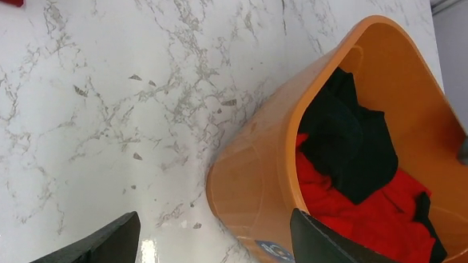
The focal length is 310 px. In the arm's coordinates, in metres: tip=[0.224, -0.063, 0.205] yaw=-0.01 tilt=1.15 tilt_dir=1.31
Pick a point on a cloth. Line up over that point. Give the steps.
Cloth: at (367, 161)
Spot straight below the gripper: (120, 232)
Offset right in the picture ≈ 0.290 m
Offset up in the picture ≈ 0.092 m
Picture right, in the arm's axes = (cos(yaw), sin(yaw)) = (cos(-0.01), sin(-0.01)) = (1.000, -0.010)
Picture up, in the arm's axes = (-sin(yaw), cos(yaw)) = (0.010, 1.000)
Move = offset right × picture right + offset up × picture up = 0.290 × (1.000, -0.010) + 0.092 × (0.010, 1.000) = (0.291, 0.089) m
Target = tip + move = (0.224, -0.063) + (0.291, 0.089) = (0.515, 0.026) m
Distance to move = √(0.291² + 0.089²) = 0.304 m
Lined up before moving (within 0.02 m)? 0.304 ≥ 0.02, so no
